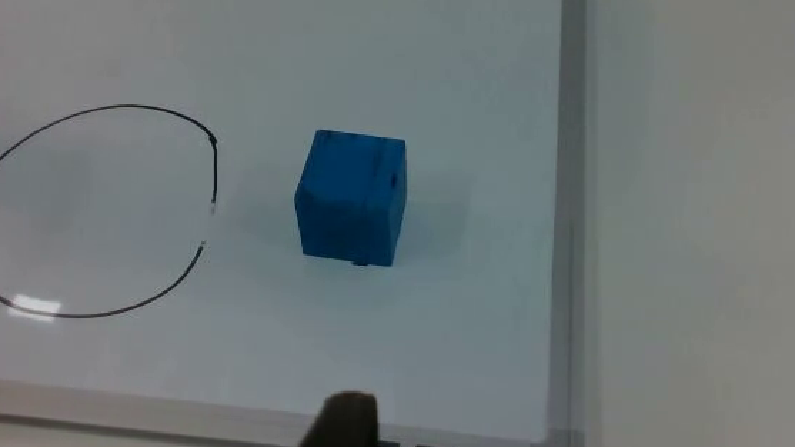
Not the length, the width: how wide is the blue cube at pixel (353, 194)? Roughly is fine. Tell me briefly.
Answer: Measured across, the blue cube at pixel (353, 194) comes to 6 centimetres.
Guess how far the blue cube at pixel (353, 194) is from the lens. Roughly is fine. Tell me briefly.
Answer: The blue cube at pixel (353, 194) appears at a camera distance of 43 centimetres.
